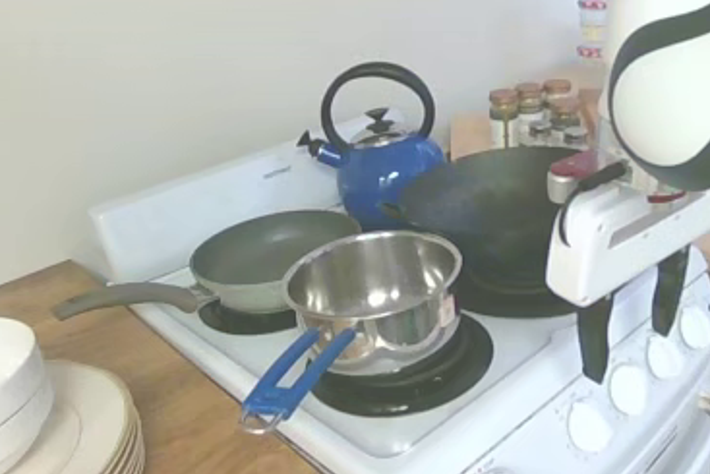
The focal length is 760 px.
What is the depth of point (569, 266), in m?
0.556
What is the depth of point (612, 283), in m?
0.581
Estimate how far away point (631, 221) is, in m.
0.576
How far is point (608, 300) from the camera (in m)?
0.597
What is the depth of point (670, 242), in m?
0.621
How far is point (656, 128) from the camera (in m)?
0.423
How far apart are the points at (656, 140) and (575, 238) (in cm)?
14.1
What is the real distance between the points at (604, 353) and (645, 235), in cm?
10.9
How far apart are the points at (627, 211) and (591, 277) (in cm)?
5.6
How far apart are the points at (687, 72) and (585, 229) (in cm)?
16.8
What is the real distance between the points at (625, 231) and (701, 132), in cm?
17.8
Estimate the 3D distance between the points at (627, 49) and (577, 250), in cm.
16.5
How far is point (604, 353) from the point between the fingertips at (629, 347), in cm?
5.3
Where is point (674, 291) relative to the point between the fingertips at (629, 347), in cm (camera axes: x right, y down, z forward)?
3.9, -4.9, -0.1
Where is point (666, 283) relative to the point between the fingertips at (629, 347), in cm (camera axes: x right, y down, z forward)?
3.2, -5.6, -0.2
